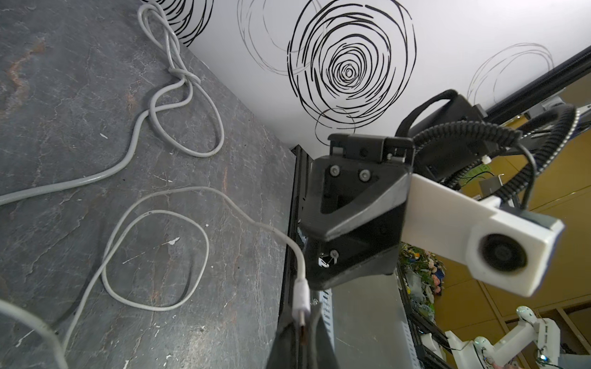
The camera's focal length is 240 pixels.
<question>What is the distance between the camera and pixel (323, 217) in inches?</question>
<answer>4.8</answer>
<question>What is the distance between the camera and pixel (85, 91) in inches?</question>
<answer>12.3</answer>
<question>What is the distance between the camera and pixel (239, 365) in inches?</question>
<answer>11.2</answer>
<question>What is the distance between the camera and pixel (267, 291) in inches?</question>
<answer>14.6</answer>
